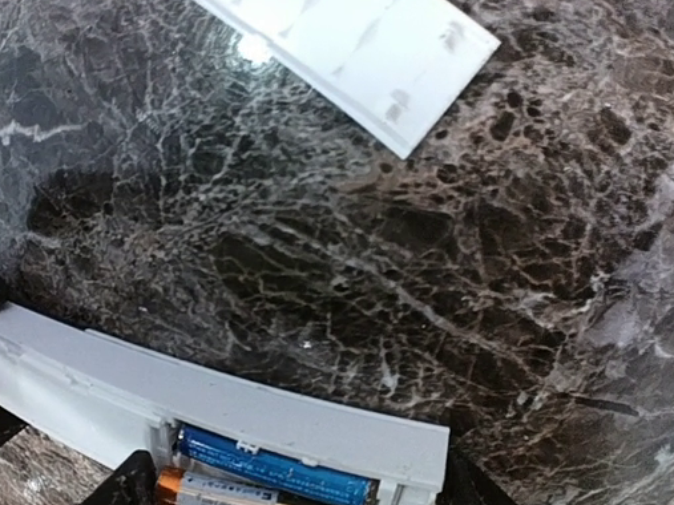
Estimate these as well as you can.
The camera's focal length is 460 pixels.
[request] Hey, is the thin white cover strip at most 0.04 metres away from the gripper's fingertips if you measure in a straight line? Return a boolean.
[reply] false
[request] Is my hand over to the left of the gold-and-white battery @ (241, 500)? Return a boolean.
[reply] false
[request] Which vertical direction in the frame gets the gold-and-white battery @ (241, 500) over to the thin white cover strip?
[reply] up
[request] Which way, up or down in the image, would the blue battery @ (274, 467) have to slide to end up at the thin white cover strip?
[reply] up
